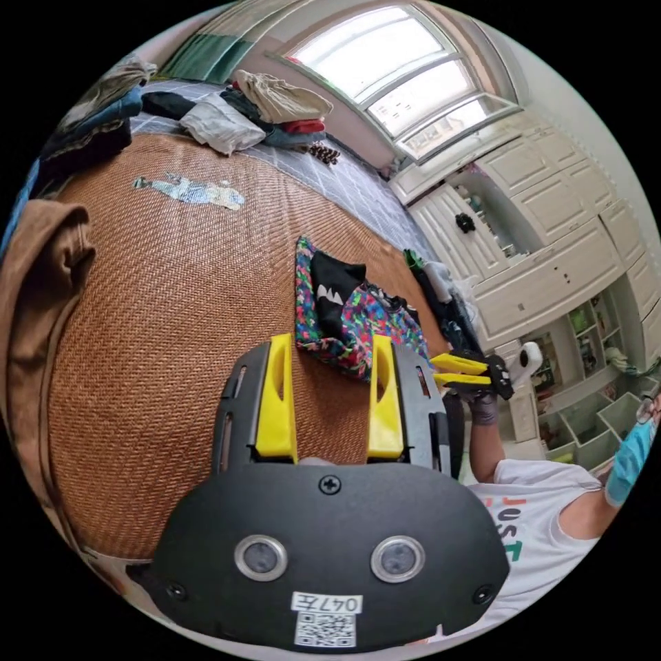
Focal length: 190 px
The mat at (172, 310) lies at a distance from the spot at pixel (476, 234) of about 286 centimetres.
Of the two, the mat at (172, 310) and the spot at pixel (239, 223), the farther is the spot at pixel (239, 223).
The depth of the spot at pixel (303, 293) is 40 centimetres.
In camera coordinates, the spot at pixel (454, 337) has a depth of 124 centimetres.
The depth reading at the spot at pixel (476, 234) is 182 centimetres.
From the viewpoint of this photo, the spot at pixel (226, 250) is 32 centimetres away.
